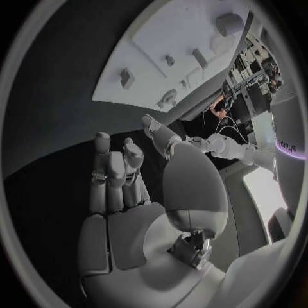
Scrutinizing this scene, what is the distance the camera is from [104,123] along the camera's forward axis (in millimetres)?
237

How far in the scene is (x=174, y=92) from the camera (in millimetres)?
261

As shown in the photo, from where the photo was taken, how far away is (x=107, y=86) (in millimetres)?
128

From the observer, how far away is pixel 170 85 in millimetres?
236

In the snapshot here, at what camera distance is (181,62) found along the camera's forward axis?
0.151 meters

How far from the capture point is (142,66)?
0.129 metres

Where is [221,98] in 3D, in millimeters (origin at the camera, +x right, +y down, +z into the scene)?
(1243, -790, 1141)

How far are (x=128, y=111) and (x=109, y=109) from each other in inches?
2.86

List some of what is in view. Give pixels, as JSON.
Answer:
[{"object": "board", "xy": [154, 65]}]

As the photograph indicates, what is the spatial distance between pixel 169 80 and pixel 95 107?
19.5cm

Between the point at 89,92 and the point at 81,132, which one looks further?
the point at 81,132

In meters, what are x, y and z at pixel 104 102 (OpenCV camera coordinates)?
(-0.105, -0.092, 0.165)

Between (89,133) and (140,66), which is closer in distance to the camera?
(140,66)

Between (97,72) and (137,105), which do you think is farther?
(137,105)

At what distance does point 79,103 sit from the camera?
0.388ft

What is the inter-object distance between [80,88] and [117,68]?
6.8cm

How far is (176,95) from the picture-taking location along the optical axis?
327 millimetres

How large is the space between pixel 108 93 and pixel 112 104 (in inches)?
1.84
